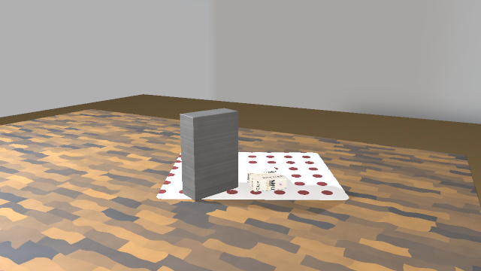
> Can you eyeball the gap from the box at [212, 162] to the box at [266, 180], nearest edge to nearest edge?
About 1.1 in.
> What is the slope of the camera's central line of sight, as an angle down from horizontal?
About 14 degrees.
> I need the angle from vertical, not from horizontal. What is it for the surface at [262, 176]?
About 90 degrees.
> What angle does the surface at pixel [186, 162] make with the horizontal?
About 90 degrees.
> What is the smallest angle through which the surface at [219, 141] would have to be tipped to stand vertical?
About 0 degrees.
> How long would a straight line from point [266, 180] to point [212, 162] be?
About 4.9 in.
